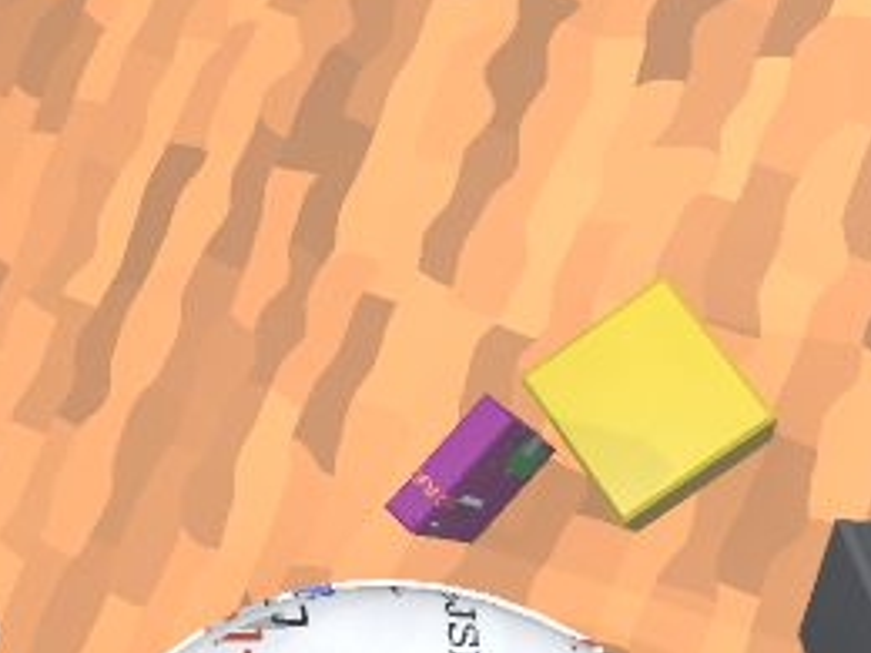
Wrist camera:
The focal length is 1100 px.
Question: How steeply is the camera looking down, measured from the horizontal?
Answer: 70 deg

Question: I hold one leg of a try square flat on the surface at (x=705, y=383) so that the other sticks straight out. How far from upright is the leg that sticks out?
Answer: 0 deg

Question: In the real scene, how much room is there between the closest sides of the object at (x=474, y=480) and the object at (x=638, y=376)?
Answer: 0.005 meters

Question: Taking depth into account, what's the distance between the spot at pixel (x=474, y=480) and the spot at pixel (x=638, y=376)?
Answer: 0.049 meters

